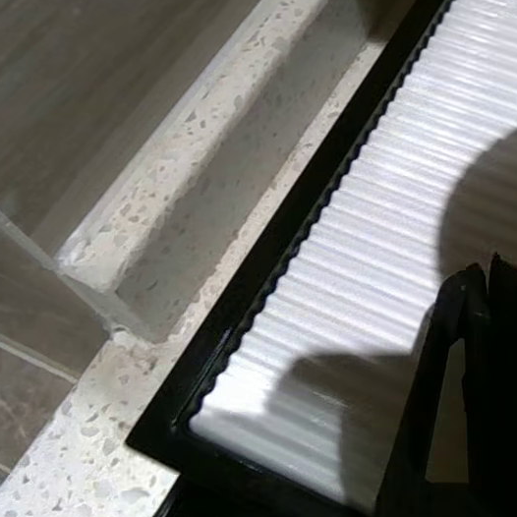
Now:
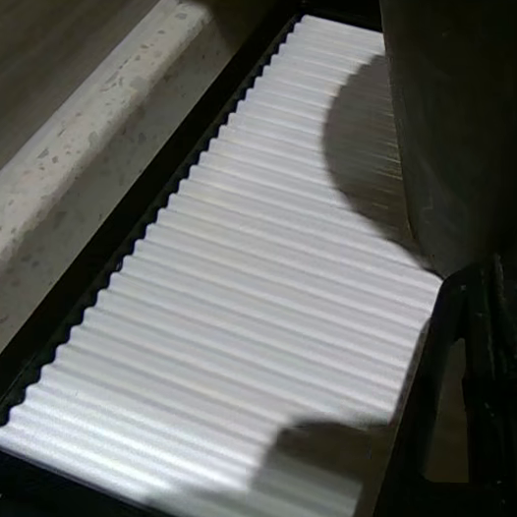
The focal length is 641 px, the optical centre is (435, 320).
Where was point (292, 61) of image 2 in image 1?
[456, 32]
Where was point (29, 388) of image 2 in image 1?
[220, 377]
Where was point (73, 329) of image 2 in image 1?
[256, 316]
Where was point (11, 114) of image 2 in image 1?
[165, 77]
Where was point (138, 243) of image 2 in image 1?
[314, 227]
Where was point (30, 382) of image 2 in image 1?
[221, 370]
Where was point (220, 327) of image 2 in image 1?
[401, 322]
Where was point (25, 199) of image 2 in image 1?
[175, 165]
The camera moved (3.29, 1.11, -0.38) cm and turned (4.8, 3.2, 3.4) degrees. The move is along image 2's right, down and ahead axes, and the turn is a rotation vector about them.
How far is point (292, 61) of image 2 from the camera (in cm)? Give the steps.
Same point in image 1: (456, 32)
Lens distortion: small
With the camera's turn undone = (456, 32) rotated by (-4.8, -3.2, -3.4) degrees = (405, 95)
Disparity in x = 405 - 292 = 113 px
Pixels from centre = 405 - 435 = -30 px
Depth = (focal length · move right - pixels from centre · move ahead) / disparity = (641 · 3.29 - (-30) · (-0.38)) / 113 = (2108.89 - 11.4) / 113 = 2097.49 / 113 = 18.6 cm
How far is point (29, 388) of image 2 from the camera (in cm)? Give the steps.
Same point in image 1: (220, 377)
Lens distortion: small
With the camera's turn undone = (220, 377) rotated by (-4.8, -3.2, -3.4) degrees = (182, 448)
Disparity in x = 182 - 29 = 153 px
Pixels from centre = 182 - 435 = -253 px
Depth = (focal length · move right - pixels from centre · move ahead) / disparity = (641 · 3.29 - (-253) · (-0.38)) / 153 = (2108.89 - 96.14) / 153 = 2012.75 / 153 = 13.2 cm
